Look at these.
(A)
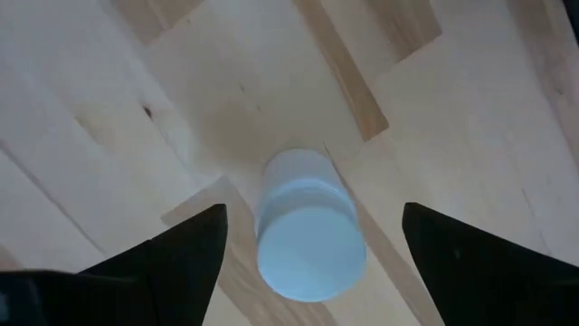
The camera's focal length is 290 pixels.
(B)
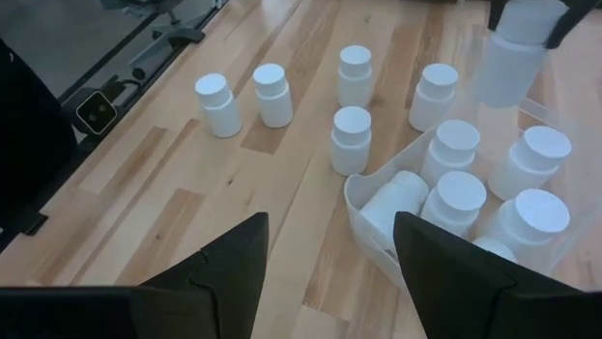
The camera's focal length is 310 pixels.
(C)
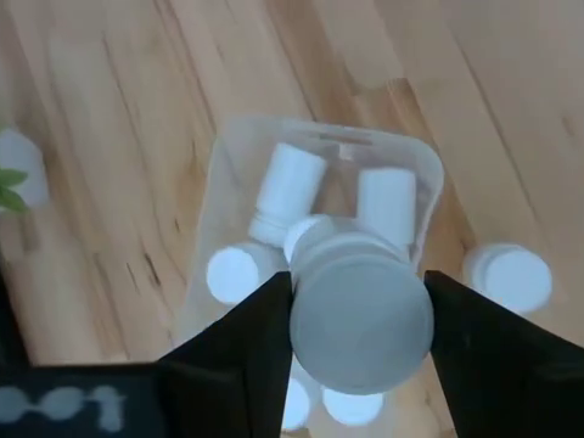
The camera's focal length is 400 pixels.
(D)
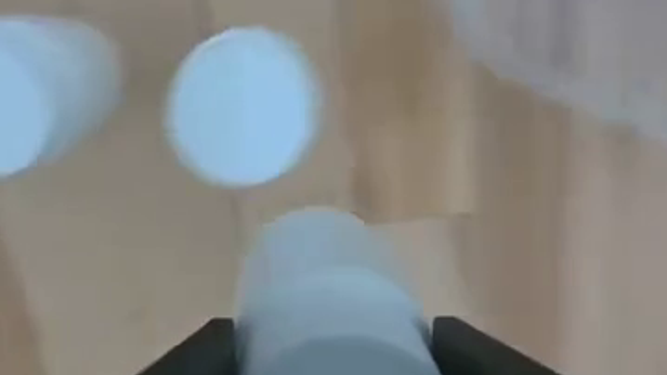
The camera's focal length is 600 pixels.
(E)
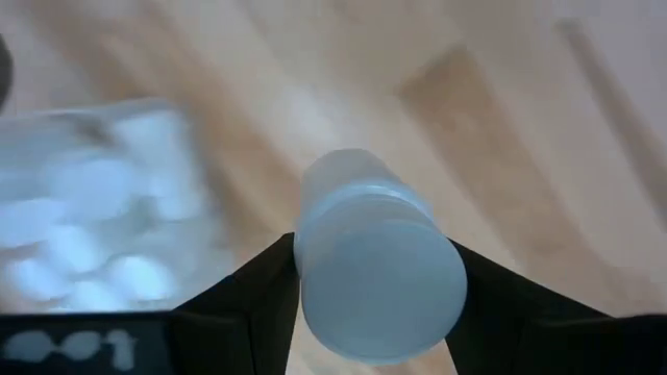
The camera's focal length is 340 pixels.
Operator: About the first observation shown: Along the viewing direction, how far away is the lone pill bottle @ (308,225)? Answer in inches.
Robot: 3.5
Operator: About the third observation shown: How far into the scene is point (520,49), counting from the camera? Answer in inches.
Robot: 10.8
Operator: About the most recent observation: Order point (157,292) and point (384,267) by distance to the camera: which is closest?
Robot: point (384,267)
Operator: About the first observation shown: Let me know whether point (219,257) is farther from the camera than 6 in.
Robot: no
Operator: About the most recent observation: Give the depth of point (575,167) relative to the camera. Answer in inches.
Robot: 8.4
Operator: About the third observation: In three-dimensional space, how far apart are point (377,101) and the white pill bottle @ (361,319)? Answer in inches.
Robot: 9.6
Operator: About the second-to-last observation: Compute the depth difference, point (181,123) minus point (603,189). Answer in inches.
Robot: -3.6
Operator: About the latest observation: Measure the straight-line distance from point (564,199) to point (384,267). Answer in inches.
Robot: 8.2
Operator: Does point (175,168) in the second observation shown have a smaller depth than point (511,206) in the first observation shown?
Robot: no
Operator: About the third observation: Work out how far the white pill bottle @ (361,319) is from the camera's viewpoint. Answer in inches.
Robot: 3.7
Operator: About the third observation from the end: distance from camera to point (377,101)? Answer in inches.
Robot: 11.9
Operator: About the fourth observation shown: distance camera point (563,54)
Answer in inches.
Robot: 8.8
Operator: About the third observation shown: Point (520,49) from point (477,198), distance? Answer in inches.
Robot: 4.5
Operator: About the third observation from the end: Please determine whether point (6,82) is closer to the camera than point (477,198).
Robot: no
